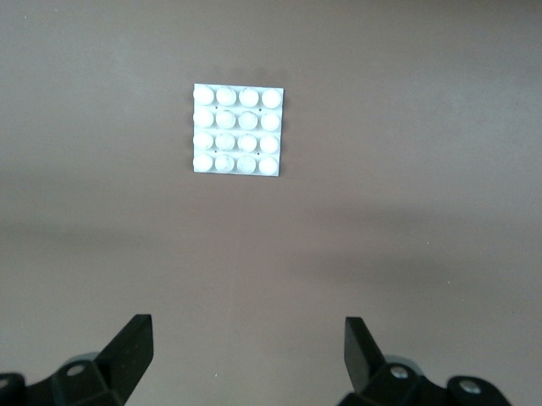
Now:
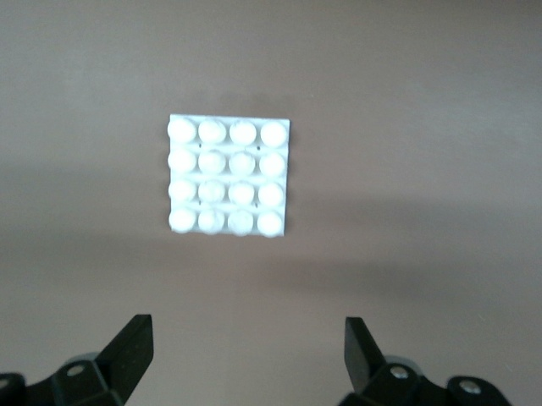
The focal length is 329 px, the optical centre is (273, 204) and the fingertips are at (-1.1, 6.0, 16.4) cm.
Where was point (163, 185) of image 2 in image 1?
[188, 137]
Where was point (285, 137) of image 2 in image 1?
[280, 101]
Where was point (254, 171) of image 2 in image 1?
[257, 126]
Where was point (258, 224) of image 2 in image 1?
[259, 166]
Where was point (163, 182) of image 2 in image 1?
[187, 135]
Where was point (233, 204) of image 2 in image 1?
[241, 151]
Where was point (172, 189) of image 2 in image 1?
[195, 140]
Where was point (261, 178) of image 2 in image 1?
[262, 132]
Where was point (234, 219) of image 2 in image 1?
[241, 162]
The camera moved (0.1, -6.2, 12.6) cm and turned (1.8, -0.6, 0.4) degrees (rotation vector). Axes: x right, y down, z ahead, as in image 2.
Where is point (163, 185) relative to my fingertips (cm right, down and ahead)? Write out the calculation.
Match in image 1: (188, 137)
Lens distortion: small
With the camera's turn undone = (188, 137) rotated by (-1.8, 0.6, -0.4) degrees = (192, 148)
Shift in y = 148 − 185 = -37 px
Pixels from centre = 148 − 204 = -56 px
Depth = (focal length × move down − pixels from centre × move ahead) ÷ shift = (329 × (-6.2) − (-56) × 12.6) ÷ (-37) = (-2039.8 − (-705.6)) ÷ (-37) = -1334.2 ÷ (-37) = 36.1 cm
Right of the camera = (x − centre x) × depth ÷ focal length = (163 − 273) × 36.1 ÷ 329 = -12.1 cm
Down from the camera = (y − centre y) × depth ÷ focal length = (185 − 204) × 36.1 ÷ 329 = -2.1 cm
From the fingertips = (right, down, depth) − fingertips = (-12.1, -2.1, 36.1) − (-1.1, 6.0, 16.4) = (-11.0, -8.1, 19.7) cm
Would the fingertips close on that exact spot? no
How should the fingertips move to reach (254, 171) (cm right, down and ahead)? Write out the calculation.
Match in image 1: (257, 126)
Lens distortion: small
With the camera's turn undone = (257, 126) rotated by (-1.8, 0.6, -0.4) degrees = (260, 137)
Shift in y = 137 − 171 = -34 px
Pixels from centre = 137 − 204 = -67 px
Depth = (focal length × move down − pixels from centre × move ahead) ÷ shift = (329 × (-6.2) − (-67) × 12.6) ÷ (-34) = (-2039.8 − (-844.2)) ÷ (-34) = -1195.6 ÷ (-34) = 35.2 cm
Right of the camera = (x − centre x) × depth ÷ focal length = (254 − 273) × 35.2 ÷ 329 = -2.0 cm
Down from the camera = (y − centre y) × depth ÷ focal length = (171 − 204) × 35.2 ÷ 329 = -3.5 cm
From the fingertips = (right, down, depth) − fingertips = (-2.0, -3.5, 35.2) − (-1.1, 6.0, 16.4) = (-0.9, -9.5, 18.8) cm
Would the fingertips close on that exact spot? no
